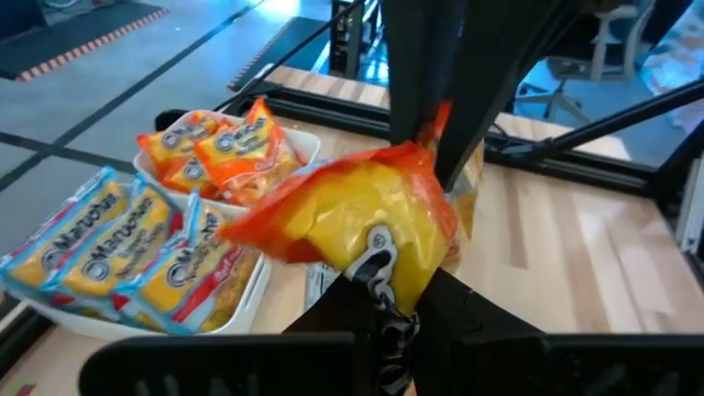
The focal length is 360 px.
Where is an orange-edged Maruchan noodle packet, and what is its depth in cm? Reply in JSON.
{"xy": [358, 213], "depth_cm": 7.4}
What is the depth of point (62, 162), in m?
1.719
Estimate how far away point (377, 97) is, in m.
0.739
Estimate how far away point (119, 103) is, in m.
2.132
